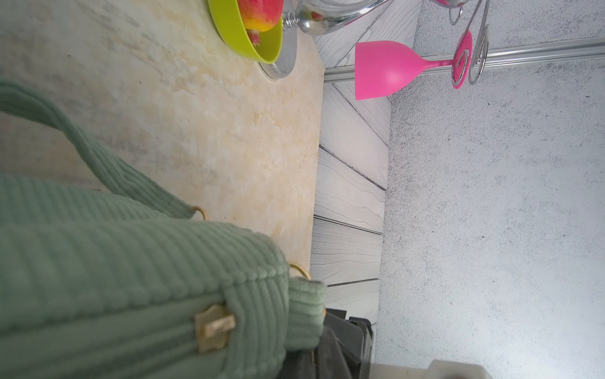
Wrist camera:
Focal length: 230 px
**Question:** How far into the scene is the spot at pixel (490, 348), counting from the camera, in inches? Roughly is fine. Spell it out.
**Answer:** Twenty-three inches.

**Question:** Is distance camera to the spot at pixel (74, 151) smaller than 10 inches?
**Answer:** Yes.

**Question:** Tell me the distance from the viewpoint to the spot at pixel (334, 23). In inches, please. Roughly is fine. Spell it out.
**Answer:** Fourteen inches.

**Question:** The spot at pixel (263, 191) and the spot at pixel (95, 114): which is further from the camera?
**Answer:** The spot at pixel (263, 191).

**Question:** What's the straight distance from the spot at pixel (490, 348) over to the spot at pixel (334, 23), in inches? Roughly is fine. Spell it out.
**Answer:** Thirty-two inches.

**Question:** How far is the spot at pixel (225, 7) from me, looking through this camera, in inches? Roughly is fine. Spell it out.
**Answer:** Nine inches.

